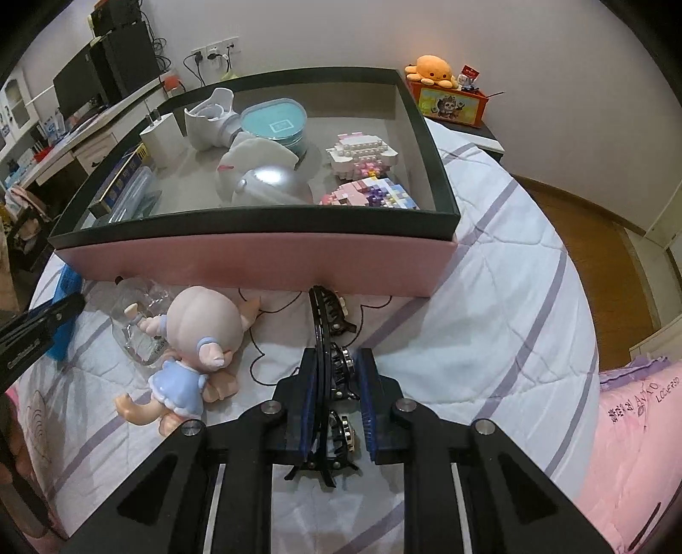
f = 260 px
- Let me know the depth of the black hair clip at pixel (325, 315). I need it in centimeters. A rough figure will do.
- It's about 12 centimeters away.
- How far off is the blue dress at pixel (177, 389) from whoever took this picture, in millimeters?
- It's 97 millimeters away.
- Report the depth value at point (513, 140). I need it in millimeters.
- 1005 millimeters or so.
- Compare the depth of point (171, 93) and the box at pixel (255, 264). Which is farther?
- It would be point (171, 93).
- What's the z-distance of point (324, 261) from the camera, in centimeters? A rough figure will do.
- Estimated at 11 centimeters.
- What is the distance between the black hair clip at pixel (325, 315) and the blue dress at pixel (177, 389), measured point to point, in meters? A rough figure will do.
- Somewhere around 0.08 meters.
